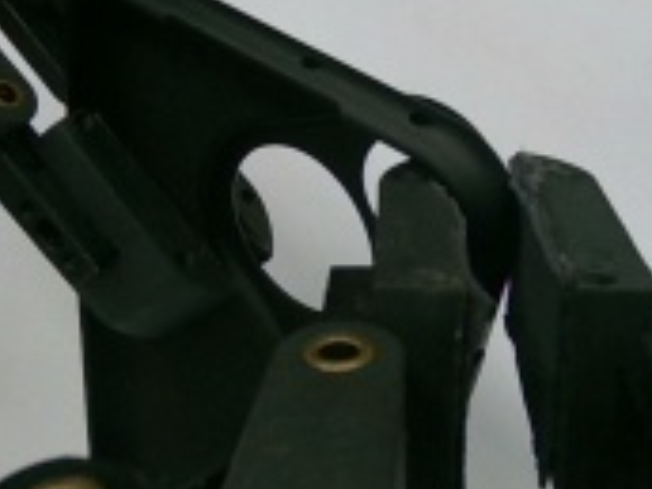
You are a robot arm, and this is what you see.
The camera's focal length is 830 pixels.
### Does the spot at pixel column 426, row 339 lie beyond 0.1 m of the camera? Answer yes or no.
no

